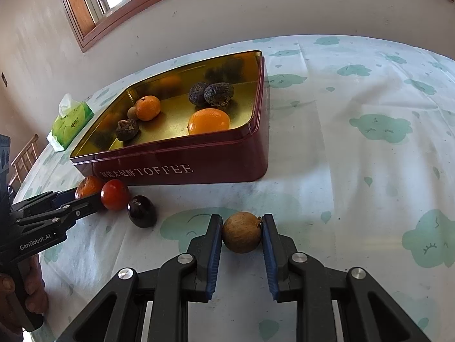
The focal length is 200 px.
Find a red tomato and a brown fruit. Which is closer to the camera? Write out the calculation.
Red tomato: pixel (116, 196), depth ≈ 16.1 cm
Brown fruit: pixel (241, 228), depth ≈ 11.1 cm
Compare the depths: 11.1 < 16.1
Closer to the camera: brown fruit
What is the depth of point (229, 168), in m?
0.150
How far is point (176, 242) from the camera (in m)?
0.138
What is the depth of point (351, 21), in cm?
40.1
